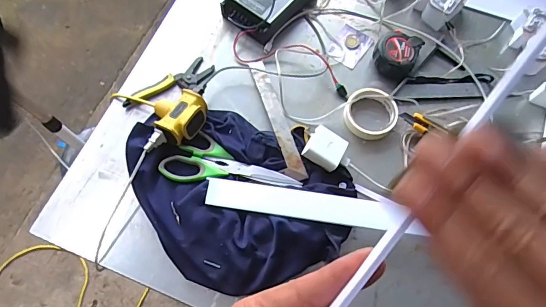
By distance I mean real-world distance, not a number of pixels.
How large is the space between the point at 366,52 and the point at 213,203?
1.368 ft

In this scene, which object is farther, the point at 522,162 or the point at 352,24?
the point at 352,24

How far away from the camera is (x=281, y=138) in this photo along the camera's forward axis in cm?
65.9

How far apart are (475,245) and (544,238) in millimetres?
26

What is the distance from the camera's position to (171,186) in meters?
0.619

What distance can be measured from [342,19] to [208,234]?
0.503m

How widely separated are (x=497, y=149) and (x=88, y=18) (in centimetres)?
187.9

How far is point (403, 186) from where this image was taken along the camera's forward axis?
0.175m

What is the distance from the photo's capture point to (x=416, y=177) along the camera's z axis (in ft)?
0.568

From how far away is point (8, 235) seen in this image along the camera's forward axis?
138.1 centimetres

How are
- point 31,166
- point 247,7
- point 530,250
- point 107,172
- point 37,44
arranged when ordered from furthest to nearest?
1. point 37,44
2. point 31,166
3. point 247,7
4. point 107,172
5. point 530,250

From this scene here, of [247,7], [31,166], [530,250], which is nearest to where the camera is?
[530,250]

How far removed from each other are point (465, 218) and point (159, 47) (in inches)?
26.66

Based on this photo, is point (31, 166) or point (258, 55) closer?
point (258, 55)

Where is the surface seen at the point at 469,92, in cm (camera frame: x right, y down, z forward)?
(36.7, -11.4, 72.6)

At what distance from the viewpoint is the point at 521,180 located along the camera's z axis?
6.43 inches

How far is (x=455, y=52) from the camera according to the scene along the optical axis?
2.464 ft

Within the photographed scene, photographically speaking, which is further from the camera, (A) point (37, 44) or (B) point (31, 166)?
(A) point (37, 44)

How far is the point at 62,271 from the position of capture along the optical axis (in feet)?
4.395

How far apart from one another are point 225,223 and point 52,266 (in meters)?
1.069

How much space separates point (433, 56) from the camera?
0.754 metres

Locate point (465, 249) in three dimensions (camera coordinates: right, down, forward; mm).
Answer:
(80, 40, 161)

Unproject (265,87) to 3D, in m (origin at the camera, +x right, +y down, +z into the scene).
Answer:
(-0.014, -0.121, 0.708)
